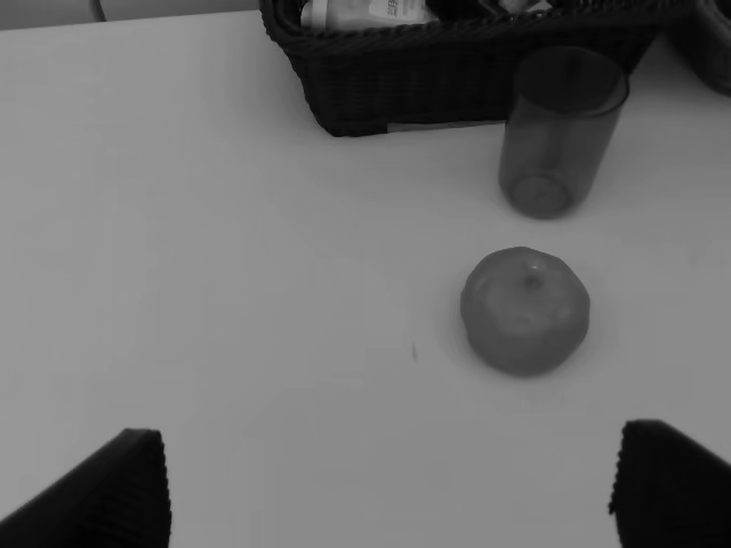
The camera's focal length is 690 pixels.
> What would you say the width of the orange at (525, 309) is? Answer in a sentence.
To grasp the orange at (525, 309), the gripper must open about 75 millimetres.
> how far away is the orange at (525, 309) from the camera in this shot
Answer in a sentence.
The orange at (525, 309) appears at a camera distance of 392 millimetres.
